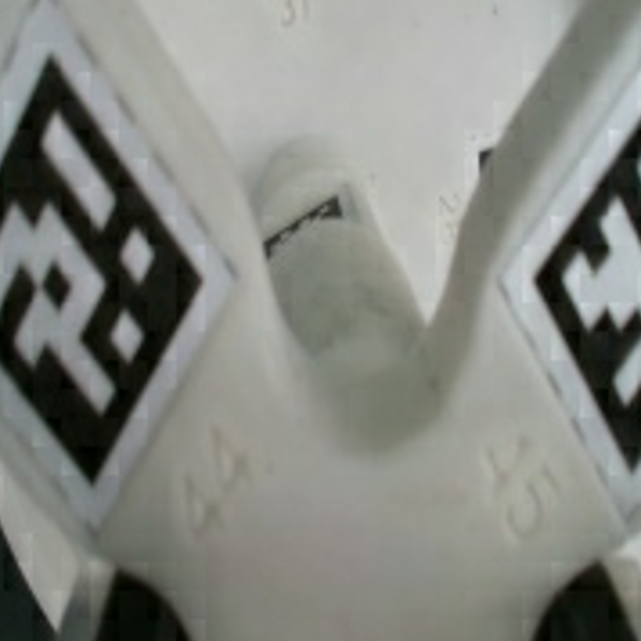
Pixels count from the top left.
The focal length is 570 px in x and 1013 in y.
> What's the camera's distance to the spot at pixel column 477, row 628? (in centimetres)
6.4 centimetres
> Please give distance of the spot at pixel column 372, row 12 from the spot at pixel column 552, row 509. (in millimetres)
121 millimetres
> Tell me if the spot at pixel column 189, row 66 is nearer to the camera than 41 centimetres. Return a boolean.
true
